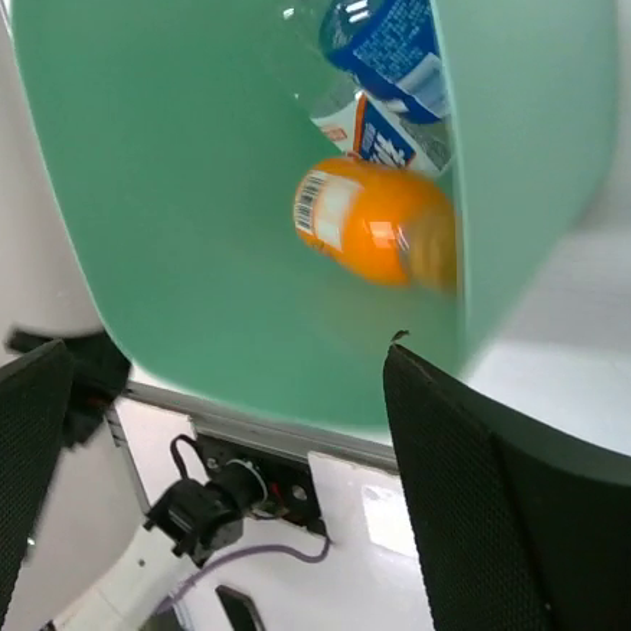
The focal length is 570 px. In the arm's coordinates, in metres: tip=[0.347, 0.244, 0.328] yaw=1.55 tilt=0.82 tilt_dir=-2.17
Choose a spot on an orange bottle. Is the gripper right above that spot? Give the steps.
Orange bottle: pixel (379, 219)
Where the gripper would land: (571, 156)
Error right in the picture: about -0.051 m
Error up in the picture: about -0.018 m
Picture right, in the arm's axes = (cos(yaw), sin(yaw)) = (cos(1.55), sin(1.55)) = (0.021, 1.000)
Picture up, in the arm's axes = (-sin(yaw), cos(yaw)) = (-1.000, 0.021)
Move = error right * picture right + error up * picture up = -0.051 * (0.021, 1.000) + (-0.018) * (-1.000, 0.021) = (0.017, -0.051) m
Goal = tip + move = (0.347, 0.244) + (0.017, -0.051) = (0.364, 0.193) m
Length of the move = sqrt(0.017^2 + (-0.051)^2) = 0.054 m
Lined up (within 0.02 m)? 0.054 >= 0.02, so no
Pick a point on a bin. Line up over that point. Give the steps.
Bin: pixel (177, 149)
Where the gripper would land: (571, 156)
Error right in the picture: about -0.159 m
Error up in the picture: about 0.009 m
Picture right, in the arm's axes = (cos(yaw), sin(yaw)) = (cos(1.55), sin(1.55)) = (0.021, 1.000)
Picture up, in the arm's axes = (-sin(yaw), cos(yaw)) = (-1.000, 0.021)
Move = error right * picture right + error up * picture up = -0.159 * (0.021, 1.000) + 0.009 * (-1.000, 0.021) = (-0.012, -0.159) m
Goal = tip + move = (0.347, 0.244) + (-0.012, -0.159) = (0.335, 0.085) m
Length of the move = sqrt((-0.012)^2 + (-0.159)^2) = 0.159 m
Lined up to begin with (within 0.02 m)? 0.159 >= 0.02, so no
